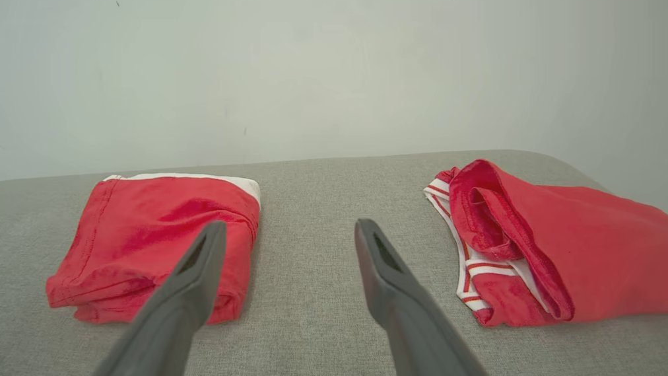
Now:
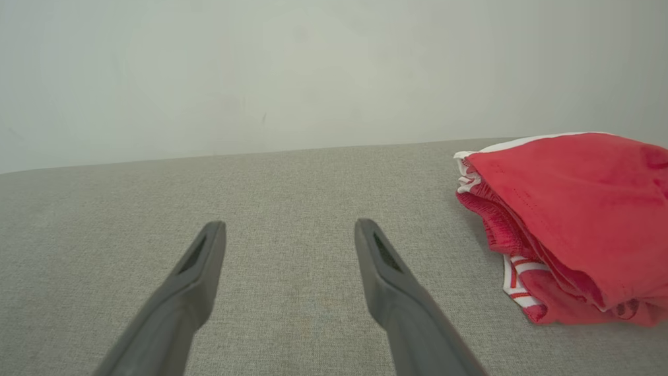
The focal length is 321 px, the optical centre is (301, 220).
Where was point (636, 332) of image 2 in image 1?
[581, 334]
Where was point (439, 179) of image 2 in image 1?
[407, 189]
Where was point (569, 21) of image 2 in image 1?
[536, 40]
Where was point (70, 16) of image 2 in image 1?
[56, 30]
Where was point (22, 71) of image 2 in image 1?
[7, 82]
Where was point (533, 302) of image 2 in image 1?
[483, 305]
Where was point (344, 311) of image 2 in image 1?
[304, 315]
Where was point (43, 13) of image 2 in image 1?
[28, 27]
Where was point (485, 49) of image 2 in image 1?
[457, 66]
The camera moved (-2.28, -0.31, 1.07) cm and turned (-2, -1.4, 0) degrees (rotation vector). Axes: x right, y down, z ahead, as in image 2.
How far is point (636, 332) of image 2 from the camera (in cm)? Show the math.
Match in image 1: (581, 334)
Lens distortion: too large to triangulate
Depth ≈ 19.6 cm
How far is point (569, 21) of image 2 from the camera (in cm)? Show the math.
Match in image 1: (536, 40)
Lens distortion: too large to triangulate
Depth ≈ 50.4 cm
